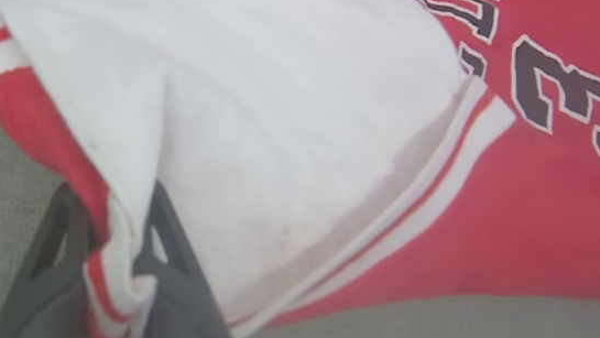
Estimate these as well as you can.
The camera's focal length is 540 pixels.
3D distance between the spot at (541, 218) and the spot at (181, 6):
16.6cm
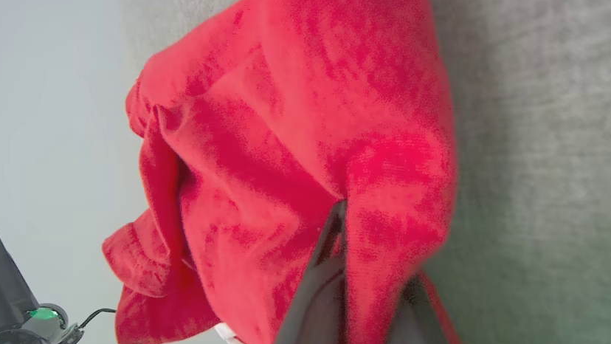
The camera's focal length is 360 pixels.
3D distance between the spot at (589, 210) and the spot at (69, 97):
99.5cm
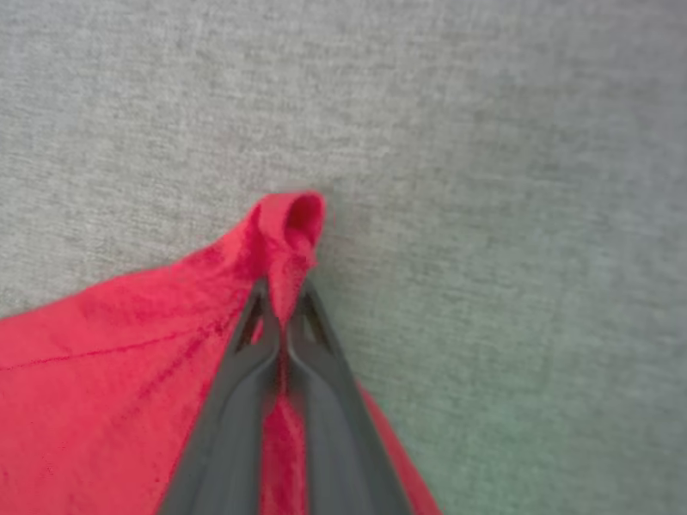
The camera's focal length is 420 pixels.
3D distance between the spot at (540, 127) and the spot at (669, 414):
6.5cm
